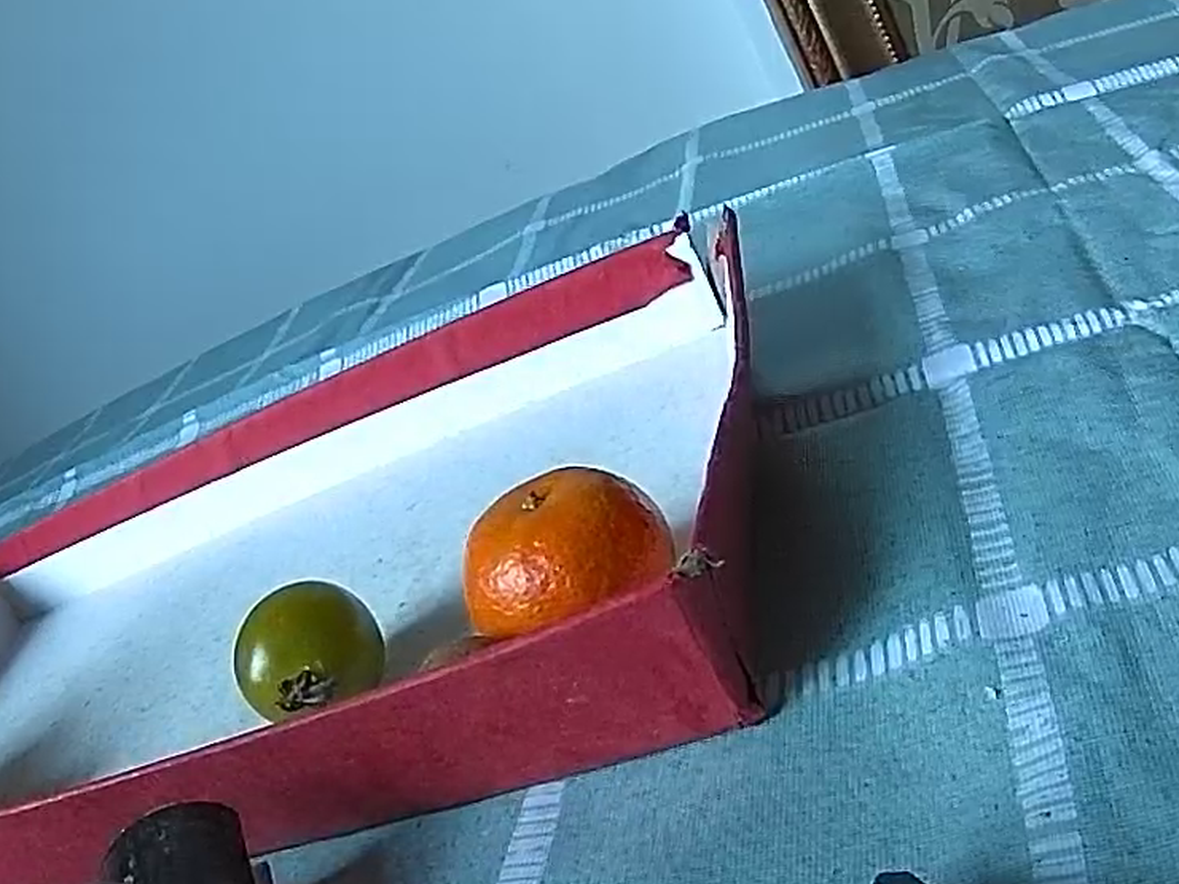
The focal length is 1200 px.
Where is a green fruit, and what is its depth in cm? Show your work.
Location: (311, 649)
Edge pixels: (235, 668), (375, 621)
Size in pixels = sqrt((375 - 235)^2 + (668 - 621)^2) = 148 px
Physical size ≈ 3.4 cm
Depth = focal length * physical size / size in pixels = 1200 * 3.4 / 148 = 27.6 cm
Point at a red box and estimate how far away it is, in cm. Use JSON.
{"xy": [72, 663], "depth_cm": 39.4}
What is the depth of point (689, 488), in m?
0.292
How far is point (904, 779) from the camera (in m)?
0.182
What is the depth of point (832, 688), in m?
0.209
